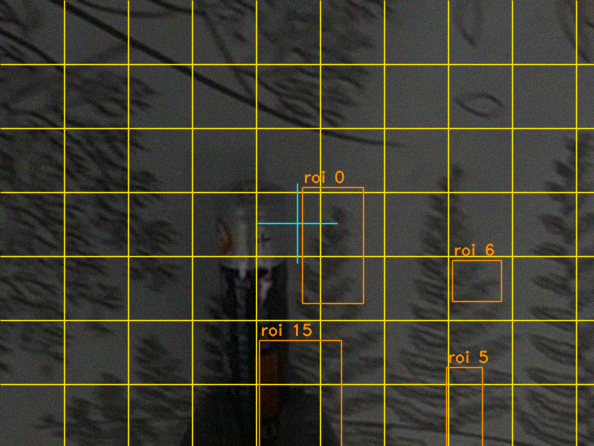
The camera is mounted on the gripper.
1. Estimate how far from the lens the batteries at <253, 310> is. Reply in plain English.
In camera coordinates, the batteries at <253, 310> have a depth of 13.7 cm.
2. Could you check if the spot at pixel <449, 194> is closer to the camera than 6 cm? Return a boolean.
false
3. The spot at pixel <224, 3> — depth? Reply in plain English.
The range from the camera to the spot at pixel <224, 3> is 12.9 cm.
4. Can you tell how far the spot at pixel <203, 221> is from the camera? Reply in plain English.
The camera sees the spot at pixel <203, 221> at a depth of 13.8 cm.
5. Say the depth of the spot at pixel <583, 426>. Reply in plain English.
The estimated depth of the spot at pixel <583, 426> from the camera is 16.4 cm.
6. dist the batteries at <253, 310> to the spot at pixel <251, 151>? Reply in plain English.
As the crow flies, the batteries at <253, 310> to the spot at pixel <251, 151> is 2.2 cm.
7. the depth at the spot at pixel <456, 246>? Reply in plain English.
The photo places the spot at pixel <456, 246> at a depth of 14.8 cm.
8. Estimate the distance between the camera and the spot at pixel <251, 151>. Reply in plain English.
The spot at pixel <251, 151> lies at roughly 13.6 cm from the camera.
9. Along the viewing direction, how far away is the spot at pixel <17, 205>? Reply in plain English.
Seen from the camera, the spot at pixel <17, 205> lies at a depth of 13.2 cm.
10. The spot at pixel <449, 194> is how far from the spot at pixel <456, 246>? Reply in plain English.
The 3D distance between the spot at pixel <456, 246> and the spot at pixel <449, 194> comes to 0.8 cm.
